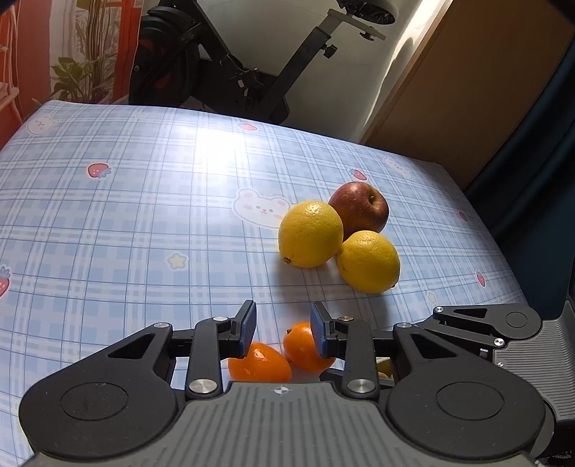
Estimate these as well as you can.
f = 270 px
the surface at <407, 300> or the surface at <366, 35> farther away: surface at <366, 35>
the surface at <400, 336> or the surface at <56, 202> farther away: surface at <56, 202>
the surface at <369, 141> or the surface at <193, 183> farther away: surface at <369, 141>
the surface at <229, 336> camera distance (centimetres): 9.9
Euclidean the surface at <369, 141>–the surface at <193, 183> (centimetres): 50.4
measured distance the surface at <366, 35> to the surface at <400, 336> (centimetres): 92.4
